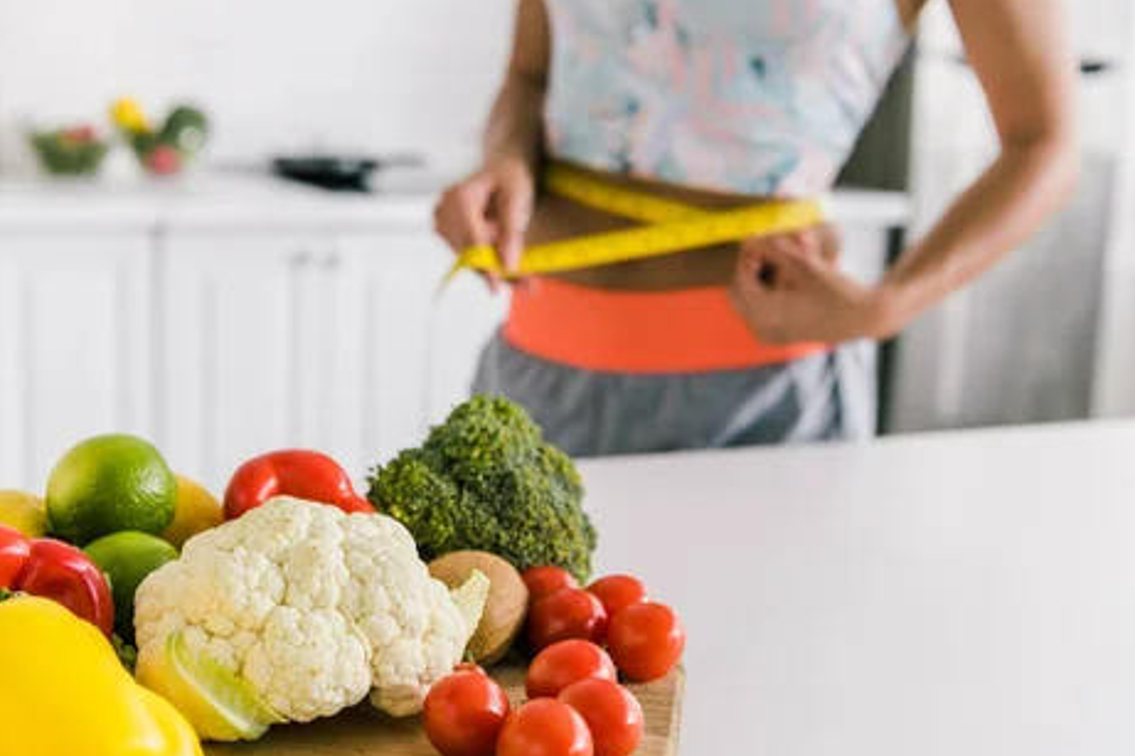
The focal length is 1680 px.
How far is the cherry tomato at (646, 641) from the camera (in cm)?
98.9
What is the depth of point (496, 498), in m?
1.109
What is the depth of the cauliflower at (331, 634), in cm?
88.8
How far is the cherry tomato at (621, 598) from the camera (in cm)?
105.6
